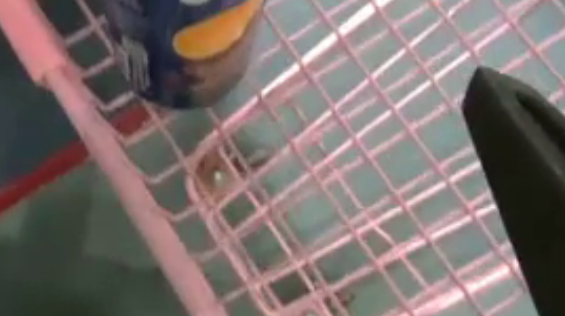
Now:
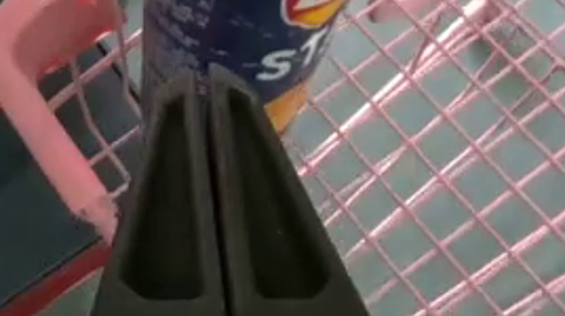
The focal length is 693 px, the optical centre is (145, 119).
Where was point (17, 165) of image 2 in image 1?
hidden
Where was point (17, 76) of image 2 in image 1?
out of view
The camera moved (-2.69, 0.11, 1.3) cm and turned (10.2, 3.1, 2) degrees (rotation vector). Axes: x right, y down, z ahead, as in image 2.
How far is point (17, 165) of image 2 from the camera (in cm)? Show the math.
Match in image 1: hidden, so can't triangulate
Depth by eye ≈ 87.9 cm
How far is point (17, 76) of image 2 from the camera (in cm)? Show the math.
Match in image 1: out of view, so can't triangulate
Depth by eye ≈ 23.5 cm
